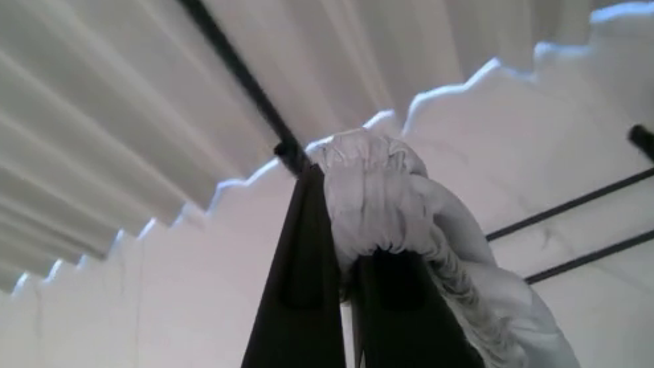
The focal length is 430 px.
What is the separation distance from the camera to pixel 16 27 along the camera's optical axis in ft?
3.304

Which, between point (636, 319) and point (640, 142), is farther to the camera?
point (640, 142)

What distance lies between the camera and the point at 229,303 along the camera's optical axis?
1395mm

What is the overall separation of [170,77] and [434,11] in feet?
2.582

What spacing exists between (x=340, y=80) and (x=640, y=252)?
2.996ft

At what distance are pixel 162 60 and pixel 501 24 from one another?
999 millimetres

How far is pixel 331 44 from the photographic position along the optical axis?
1.275m

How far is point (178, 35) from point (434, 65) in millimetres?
805

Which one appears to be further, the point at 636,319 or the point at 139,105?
the point at 139,105

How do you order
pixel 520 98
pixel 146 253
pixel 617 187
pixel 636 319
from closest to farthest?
pixel 636 319 → pixel 617 187 → pixel 520 98 → pixel 146 253

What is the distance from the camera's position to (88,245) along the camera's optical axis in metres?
1.661

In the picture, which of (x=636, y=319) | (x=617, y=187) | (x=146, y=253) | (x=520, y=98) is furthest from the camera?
(x=146, y=253)

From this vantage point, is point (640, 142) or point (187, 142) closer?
point (640, 142)

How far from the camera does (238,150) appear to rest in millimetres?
1532

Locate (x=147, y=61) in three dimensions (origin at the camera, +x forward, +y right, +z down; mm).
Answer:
(1163, -501, -343)

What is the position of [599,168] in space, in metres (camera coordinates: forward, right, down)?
(1.187, 0.723, -0.040)

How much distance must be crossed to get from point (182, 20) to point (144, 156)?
0.519 m

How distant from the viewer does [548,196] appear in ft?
3.933

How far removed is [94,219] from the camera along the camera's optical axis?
1.599 metres

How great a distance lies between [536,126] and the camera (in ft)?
4.326

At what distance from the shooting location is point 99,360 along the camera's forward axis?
4.793ft

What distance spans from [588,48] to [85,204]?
177.6 cm

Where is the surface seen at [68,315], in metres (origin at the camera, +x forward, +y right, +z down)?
(1.626, -1.031, 0.527)
